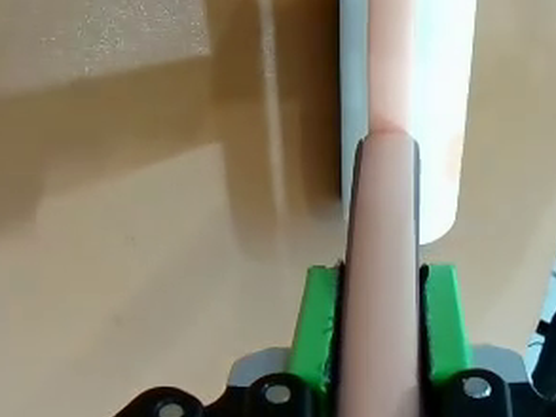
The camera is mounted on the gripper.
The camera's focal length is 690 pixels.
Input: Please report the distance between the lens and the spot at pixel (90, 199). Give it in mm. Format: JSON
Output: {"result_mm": 163}
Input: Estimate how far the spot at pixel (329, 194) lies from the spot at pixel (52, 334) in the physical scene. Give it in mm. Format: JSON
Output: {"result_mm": 113}
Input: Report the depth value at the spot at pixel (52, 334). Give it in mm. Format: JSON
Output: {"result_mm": 170}
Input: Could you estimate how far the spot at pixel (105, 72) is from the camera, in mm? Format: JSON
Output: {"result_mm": 152}
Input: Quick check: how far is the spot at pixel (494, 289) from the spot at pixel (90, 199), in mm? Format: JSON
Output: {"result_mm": 359}
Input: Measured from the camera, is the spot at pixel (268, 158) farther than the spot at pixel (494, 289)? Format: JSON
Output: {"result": false}
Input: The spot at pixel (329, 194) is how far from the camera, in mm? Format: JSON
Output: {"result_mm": 244}
